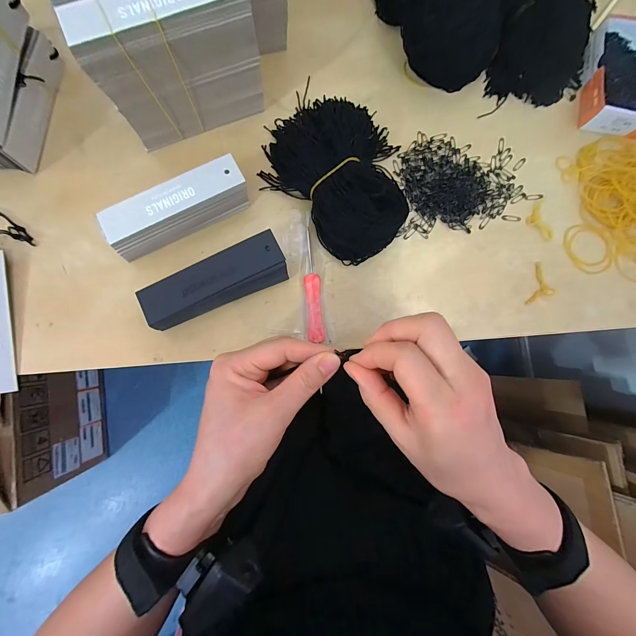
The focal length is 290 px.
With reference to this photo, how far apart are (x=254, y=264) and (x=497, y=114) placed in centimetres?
31.3

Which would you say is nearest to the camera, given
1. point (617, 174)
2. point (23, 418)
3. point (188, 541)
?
point (188, 541)

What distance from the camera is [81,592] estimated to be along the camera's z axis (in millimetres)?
206

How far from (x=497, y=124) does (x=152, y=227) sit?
36.8cm

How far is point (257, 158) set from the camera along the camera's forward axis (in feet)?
0.977

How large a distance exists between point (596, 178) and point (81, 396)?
3.954 feet

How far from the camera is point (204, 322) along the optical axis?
0.271 metres

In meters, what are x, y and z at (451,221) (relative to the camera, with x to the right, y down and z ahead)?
(0.135, -0.098, 0.294)

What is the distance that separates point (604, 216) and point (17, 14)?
58.0 cm

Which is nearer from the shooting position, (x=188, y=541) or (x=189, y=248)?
(x=188, y=541)

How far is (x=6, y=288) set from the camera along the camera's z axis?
0.263m

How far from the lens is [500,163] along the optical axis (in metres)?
0.309

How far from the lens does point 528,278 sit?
0.290 meters

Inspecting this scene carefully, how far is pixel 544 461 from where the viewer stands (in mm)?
602

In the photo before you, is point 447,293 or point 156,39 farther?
point 447,293

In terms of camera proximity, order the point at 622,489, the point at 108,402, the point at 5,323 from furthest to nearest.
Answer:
the point at 108,402 → the point at 622,489 → the point at 5,323

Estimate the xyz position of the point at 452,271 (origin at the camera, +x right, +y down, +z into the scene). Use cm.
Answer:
(13.4, -4.6, 28.8)

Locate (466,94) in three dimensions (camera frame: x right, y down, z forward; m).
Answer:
(0.164, -0.247, 0.320)

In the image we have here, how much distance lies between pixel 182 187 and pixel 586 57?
1.498ft

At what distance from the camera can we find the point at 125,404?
0.991m

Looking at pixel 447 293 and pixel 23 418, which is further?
pixel 23 418

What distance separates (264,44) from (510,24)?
25.9 cm

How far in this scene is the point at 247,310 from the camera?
0.895ft
